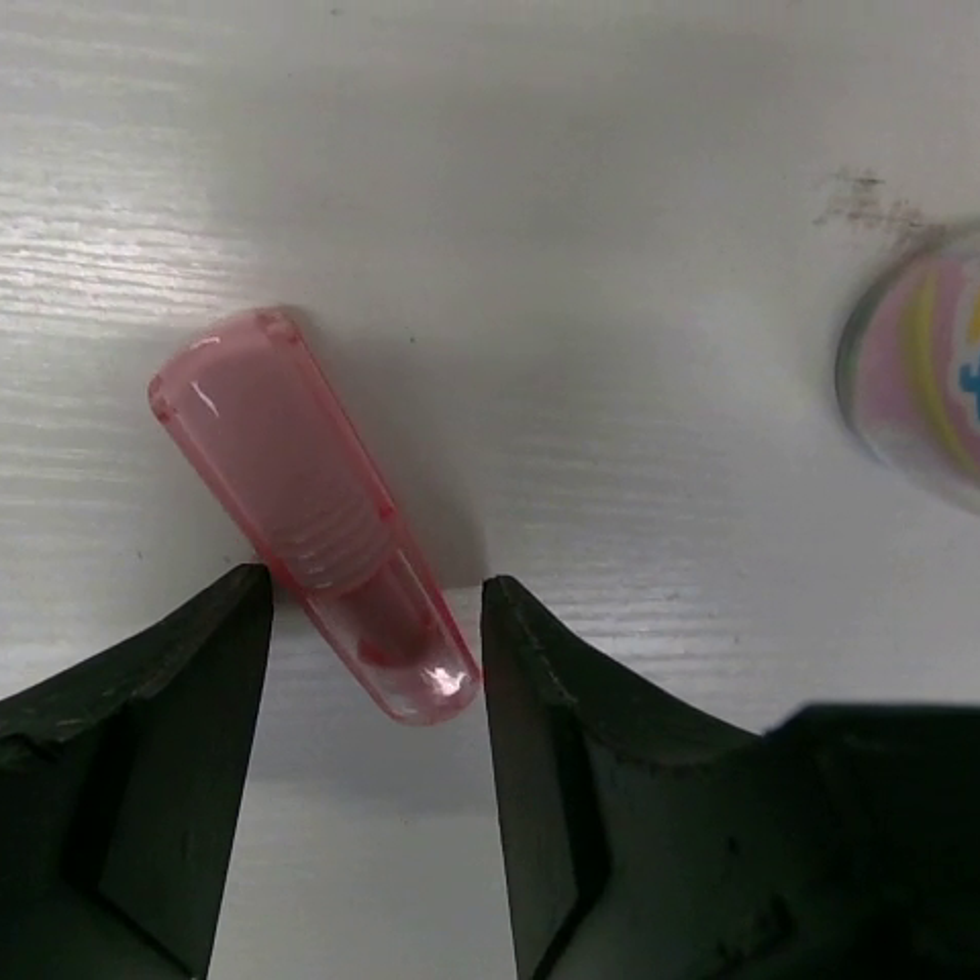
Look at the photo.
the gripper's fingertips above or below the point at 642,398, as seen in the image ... below
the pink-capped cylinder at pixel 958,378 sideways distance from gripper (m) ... right: 0.091
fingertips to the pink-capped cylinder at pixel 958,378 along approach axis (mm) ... 10
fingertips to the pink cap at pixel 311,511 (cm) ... 2.0
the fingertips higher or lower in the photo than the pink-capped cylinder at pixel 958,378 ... lower
